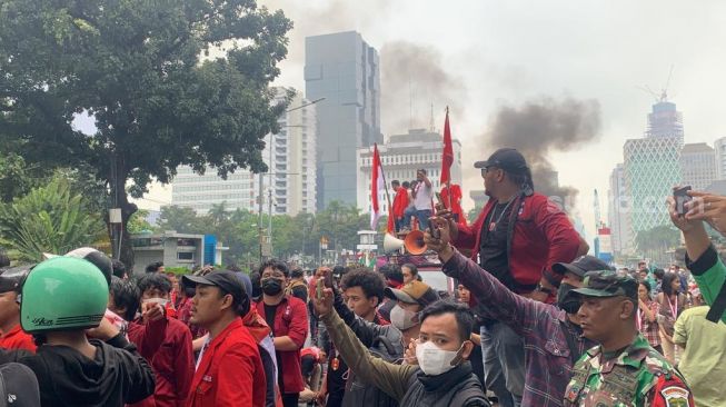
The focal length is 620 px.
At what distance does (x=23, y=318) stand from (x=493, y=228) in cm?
276

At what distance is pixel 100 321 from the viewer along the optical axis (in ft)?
9.04

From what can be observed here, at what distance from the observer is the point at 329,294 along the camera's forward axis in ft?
11.8

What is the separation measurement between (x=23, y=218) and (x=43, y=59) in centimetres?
685

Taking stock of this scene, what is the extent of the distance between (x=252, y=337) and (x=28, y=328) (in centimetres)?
163

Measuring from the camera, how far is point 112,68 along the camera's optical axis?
18078 mm

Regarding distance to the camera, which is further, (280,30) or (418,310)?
(280,30)

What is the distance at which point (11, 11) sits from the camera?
57.8ft

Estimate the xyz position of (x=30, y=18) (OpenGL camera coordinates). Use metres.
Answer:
(-9.43, 5.25, -17.72)

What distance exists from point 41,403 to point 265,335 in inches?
80.2

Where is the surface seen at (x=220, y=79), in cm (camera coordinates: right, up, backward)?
(-462, 403, -2028)

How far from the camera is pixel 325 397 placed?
203 inches

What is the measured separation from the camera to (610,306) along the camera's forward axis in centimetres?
267

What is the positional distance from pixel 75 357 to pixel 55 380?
0.12m

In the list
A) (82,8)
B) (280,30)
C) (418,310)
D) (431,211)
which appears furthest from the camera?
(280,30)

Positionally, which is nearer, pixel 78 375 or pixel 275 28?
pixel 78 375

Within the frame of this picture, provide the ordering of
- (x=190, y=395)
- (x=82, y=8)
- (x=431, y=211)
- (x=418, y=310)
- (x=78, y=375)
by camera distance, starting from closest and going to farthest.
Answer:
(x=78, y=375) → (x=190, y=395) → (x=418, y=310) → (x=431, y=211) → (x=82, y=8)

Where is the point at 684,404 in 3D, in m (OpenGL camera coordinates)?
(1.17, -0.73, -2.28)

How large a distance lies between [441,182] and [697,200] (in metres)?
5.47

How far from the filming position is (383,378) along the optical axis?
11.5ft

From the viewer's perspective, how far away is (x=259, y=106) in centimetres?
2136

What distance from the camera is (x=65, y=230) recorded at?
71.6 ft

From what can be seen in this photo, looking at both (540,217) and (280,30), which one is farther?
(280,30)
